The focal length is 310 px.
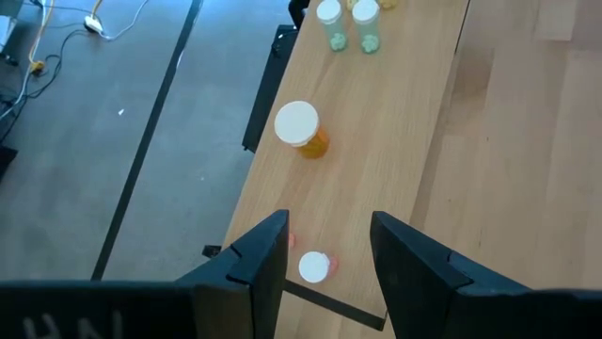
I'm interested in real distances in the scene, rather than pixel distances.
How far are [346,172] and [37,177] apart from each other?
2.169 meters

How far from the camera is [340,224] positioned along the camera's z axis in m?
0.326

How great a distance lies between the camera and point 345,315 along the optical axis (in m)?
0.303

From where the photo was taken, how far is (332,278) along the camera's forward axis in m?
0.313

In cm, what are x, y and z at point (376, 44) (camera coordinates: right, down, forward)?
(8.1, -14.1, 33.5)

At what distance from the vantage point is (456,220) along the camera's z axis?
428mm

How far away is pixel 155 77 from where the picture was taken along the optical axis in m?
1.720

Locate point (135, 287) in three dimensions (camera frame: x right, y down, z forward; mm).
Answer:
(-19, 13, 35)

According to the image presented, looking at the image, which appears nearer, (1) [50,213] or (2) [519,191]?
(2) [519,191]

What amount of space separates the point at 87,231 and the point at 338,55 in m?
1.716

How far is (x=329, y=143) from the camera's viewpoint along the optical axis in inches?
13.90

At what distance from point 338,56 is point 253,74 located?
4.048ft

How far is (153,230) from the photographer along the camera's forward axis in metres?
1.448

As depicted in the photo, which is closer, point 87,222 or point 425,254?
point 425,254

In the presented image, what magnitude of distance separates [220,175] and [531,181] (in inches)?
48.41

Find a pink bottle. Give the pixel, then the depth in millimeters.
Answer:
[315, 266], 274 millimeters

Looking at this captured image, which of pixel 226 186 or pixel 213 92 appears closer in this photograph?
pixel 226 186

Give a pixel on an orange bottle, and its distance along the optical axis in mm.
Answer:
[301, 127], 290 mm

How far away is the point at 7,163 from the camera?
186.3 cm
